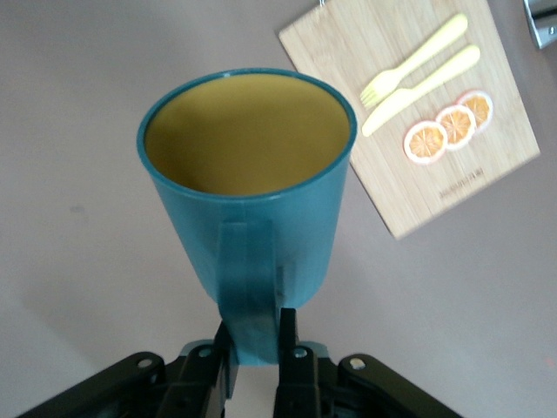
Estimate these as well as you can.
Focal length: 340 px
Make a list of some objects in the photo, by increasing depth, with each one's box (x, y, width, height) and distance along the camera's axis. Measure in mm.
1. wooden cutting board: [279, 0, 261, 238], 414 mm
2. yellow knife: [362, 45, 118, 92], 425 mm
3. orange slice: [457, 90, 36, 43], 447 mm
4. orange slice: [435, 104, 41, 47], 451 mm
5. orange slice: [404, 120, 44, 45], 458 mm

